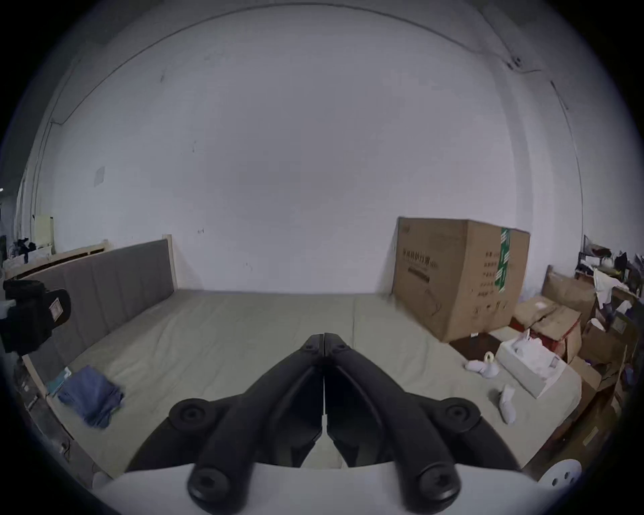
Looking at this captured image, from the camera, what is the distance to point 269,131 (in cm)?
96.2

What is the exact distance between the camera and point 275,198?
1058 mm

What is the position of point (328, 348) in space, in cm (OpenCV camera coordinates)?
(0.3, 4.4, 8.7)

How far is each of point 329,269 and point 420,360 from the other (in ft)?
2.439

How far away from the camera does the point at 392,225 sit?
3.725 ft

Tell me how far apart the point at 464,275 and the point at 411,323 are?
0.350 metres

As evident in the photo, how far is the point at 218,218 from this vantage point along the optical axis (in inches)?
41.46

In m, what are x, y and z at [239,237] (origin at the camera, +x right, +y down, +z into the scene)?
(-0.499, -0.122, 1.088)

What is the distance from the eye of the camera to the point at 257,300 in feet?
3.362

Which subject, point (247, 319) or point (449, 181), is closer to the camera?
point (247, 319)

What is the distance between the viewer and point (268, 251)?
111.7 centimetres

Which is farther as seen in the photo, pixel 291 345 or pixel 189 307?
pixel 189 307

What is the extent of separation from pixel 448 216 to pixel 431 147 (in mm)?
488

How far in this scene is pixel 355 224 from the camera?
1.121 metres

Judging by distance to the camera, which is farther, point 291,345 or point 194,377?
point 291,345

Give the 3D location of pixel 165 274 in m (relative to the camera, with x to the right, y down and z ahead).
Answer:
(-1.014, 0.109, 0.966)

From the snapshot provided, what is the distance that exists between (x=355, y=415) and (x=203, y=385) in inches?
22.52

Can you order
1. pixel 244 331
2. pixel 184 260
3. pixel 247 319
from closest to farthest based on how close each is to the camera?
pixel 244 331, pixel 247 319, pixel 184 260

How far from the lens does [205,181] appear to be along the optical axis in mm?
997

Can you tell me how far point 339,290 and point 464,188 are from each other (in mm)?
1168

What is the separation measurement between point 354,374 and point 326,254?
1.079 metres

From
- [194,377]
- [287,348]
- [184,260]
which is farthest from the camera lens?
[184,260]

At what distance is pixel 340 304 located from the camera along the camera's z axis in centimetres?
102.4
